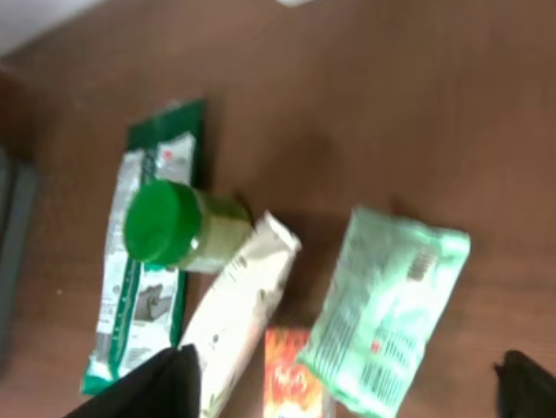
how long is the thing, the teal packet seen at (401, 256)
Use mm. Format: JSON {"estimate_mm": 124}
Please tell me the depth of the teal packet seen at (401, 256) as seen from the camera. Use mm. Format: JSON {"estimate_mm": 287}
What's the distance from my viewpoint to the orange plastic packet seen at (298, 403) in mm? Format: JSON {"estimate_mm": 304}
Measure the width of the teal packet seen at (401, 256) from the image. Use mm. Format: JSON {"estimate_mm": 69}
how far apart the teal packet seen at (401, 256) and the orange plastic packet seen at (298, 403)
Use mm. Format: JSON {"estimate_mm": 124}
